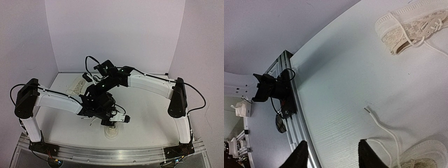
The camera sees the aluminium rail at 295,119 at a depth of 0.384 meters.
The camera sees the spot at pixel 236,54 at a depth of 0.409 meters.
Seen from the camera, the spot at pixel 406,22 lies at a depth of 0.204 meters.
Comparing how far the spot at pixel 393,47 and the spot at pixel 374,29 are from the camera, the farther is the spot at pixel 374,29.
The depth of the spot at pixel 275,101 is 0.478 meters.
By my estimate, the spot at pixel 360,105 is 0.294 meters from the camera.
